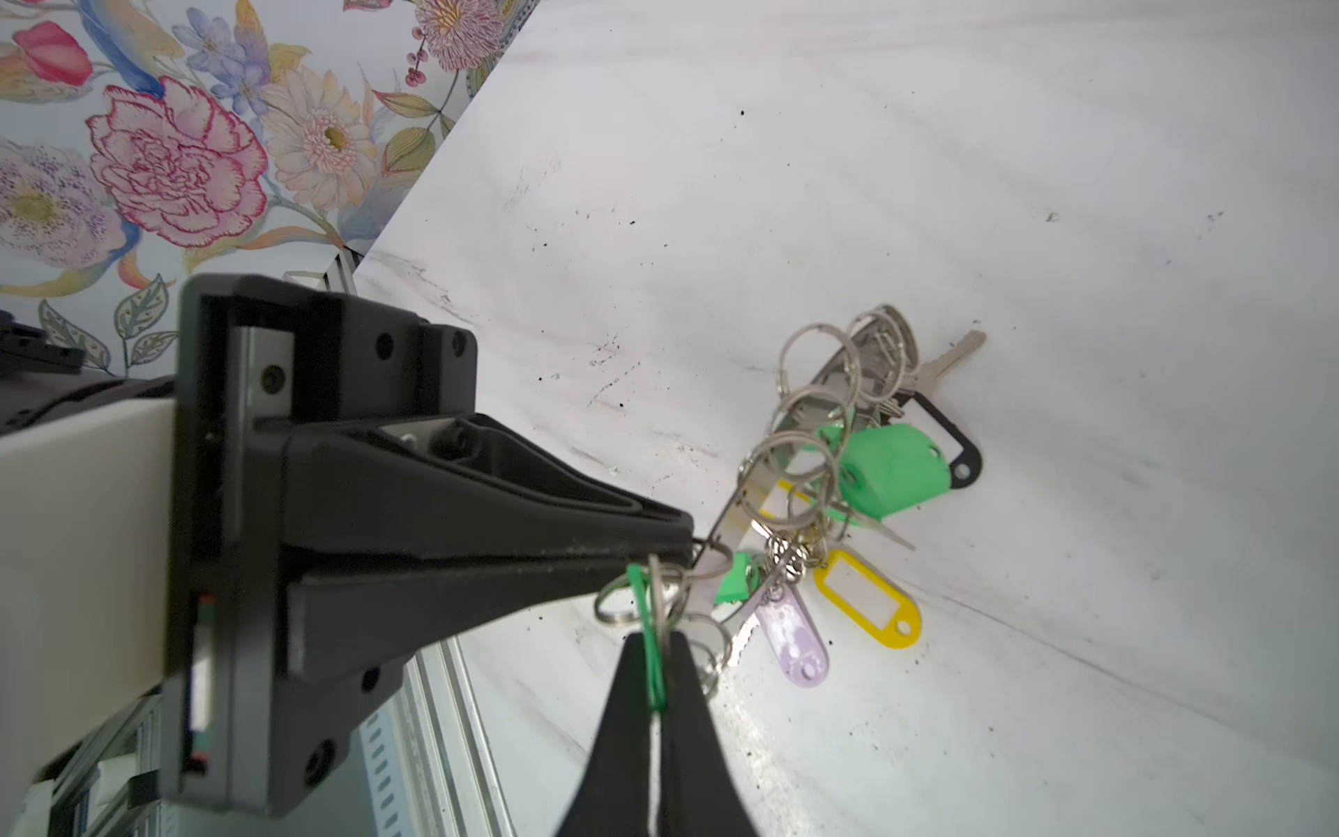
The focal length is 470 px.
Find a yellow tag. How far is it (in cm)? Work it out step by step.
Position in the image: (881, 608)
Opposite edges: (853, 620), (886, 580)
Apparent size = √((886 − 853)² + (620 − 580)²) = 52 px
Actual size ≈ 2.3 cm
Depth = focal length × actual size / apparent size = 470 × 2.3 / 52 = 20.8 cm
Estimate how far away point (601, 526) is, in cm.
9.9
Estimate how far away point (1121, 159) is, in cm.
20.2
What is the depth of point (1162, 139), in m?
0.20
